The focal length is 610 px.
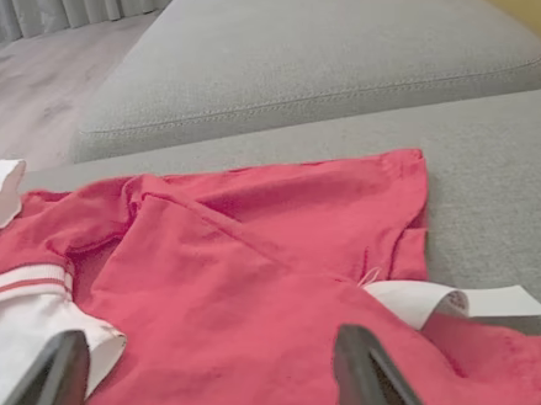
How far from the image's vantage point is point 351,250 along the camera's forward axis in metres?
0.26

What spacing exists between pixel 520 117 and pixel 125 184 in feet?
0.83

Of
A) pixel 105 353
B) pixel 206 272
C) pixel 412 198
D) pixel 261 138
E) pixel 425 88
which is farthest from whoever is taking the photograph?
pixel 425 88

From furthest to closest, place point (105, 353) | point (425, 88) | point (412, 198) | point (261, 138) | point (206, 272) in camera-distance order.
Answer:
point (425, 88) → point (261, 138) → point (412, 198) → point (206, 272) → point (105, 353)

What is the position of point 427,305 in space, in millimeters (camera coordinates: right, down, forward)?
(51, 34, 201)

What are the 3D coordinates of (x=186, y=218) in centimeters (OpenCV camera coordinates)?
(-3.5, 0.7, 24.9)

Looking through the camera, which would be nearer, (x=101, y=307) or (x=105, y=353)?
(x=105, y=353)

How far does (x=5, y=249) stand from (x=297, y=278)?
133 mm

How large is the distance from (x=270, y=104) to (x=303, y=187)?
360 millimetres

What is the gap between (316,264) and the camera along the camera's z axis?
0.23 m

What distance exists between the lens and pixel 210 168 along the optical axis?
38.9 centimetres

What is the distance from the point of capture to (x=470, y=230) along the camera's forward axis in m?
0.28

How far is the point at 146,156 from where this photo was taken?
1.474ft

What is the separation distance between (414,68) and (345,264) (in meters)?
0.46

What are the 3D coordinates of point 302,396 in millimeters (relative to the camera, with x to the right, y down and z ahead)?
(9, 56, 171)

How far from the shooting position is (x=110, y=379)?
19.7 cm

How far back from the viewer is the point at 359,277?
0.787 feet

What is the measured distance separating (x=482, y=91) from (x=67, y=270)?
0.52 meters

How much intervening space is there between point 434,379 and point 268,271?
0.08 metres

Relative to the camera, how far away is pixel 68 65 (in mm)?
2763

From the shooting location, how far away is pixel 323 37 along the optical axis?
2.470 ft

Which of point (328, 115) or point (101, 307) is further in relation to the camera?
point (328, 115)

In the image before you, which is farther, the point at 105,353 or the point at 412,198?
the point at 412,198
